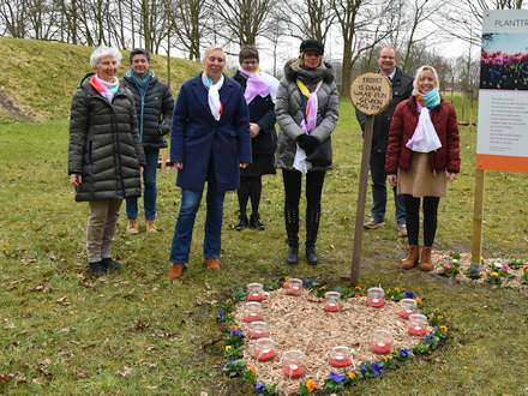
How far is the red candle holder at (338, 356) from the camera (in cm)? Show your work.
Edge pixels: (327, 359), (353, 359)
Physical size ≈ 16.5 cm
Apparent size = 353 - 327 = 26 px
Focal length ≈ 600 px
Distance = focal length × physical size / apparent size = 600 × 16.5 / 26 = 380.8 cm
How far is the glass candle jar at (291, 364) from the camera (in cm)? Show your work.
Edge pixels: (293, 349), (293, 379)
Physical size ≈ 18.8 cm
Apparent size = 379 - 349 = 30 px
Distance = focal length × physical size / apparent size = 600 × 18.8 / 30 = 376.0 cm
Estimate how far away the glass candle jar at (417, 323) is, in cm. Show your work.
Edge pixels: (417, 313), (417, 336)
Physical size ≈ 17.8 cm
Apparent size = 336 - 313 = 23 px
Distance = focal length × physical size / apparent size = 600 × 17.8 / 23 = 464.3 cm
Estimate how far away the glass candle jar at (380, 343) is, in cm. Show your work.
Edge pixels: (381, 328), (381, 354)
Physical size ≈ 18.0 cm
Apparent size = 354 - 328 = 26 px
Distance = focal length × physical size / apparent size = 600 × 18.0 / 26 = 415.4 cm
